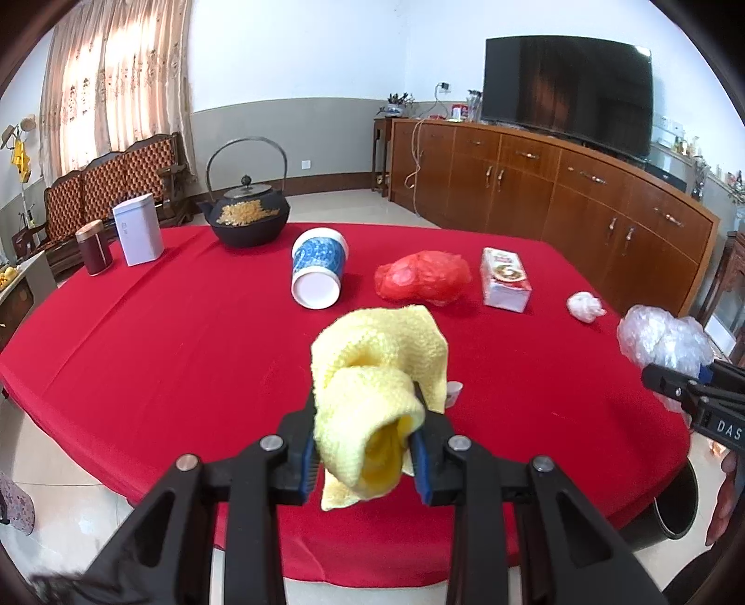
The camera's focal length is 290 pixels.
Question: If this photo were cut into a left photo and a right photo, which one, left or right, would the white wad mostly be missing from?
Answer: left

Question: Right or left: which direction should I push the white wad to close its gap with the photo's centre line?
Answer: left

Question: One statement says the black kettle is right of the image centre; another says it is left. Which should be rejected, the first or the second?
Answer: the first

